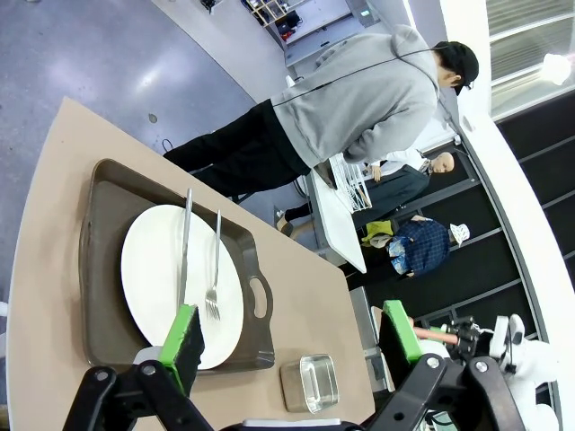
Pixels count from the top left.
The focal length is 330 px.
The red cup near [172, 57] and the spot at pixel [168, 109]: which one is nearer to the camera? Red cup not visible.
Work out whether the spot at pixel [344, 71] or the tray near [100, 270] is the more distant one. The spot at pixel [344, 71].
